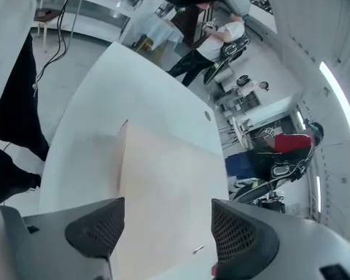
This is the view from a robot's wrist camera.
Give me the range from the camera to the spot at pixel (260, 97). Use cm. 308.3
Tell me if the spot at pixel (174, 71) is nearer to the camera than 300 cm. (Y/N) Y.
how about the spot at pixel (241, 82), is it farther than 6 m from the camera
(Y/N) N.
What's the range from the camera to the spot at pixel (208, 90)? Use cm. 334.6
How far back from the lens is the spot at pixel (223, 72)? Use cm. 357.2
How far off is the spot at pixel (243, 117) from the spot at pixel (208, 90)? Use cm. 159.7
